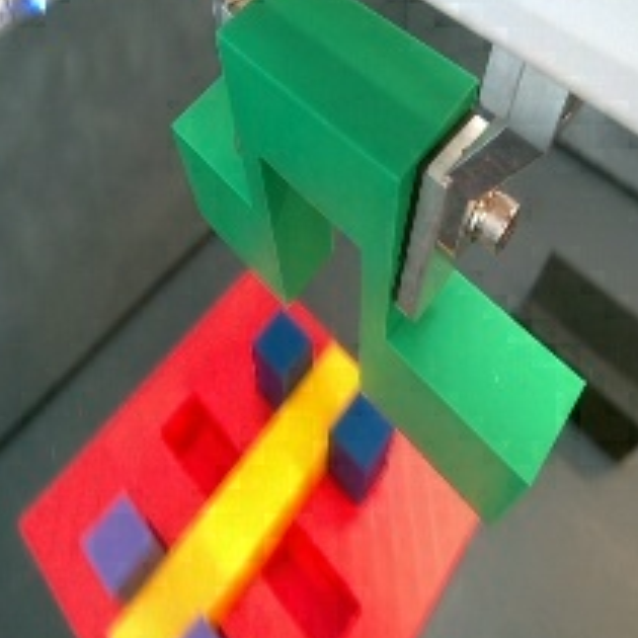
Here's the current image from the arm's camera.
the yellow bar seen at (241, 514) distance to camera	11.8 inches.
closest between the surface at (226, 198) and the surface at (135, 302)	The surface at (226, 198).
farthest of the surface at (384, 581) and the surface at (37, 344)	The surface at (37, 344).
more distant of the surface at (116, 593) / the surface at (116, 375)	The surface at (116, 375).
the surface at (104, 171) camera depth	16.8 inches.
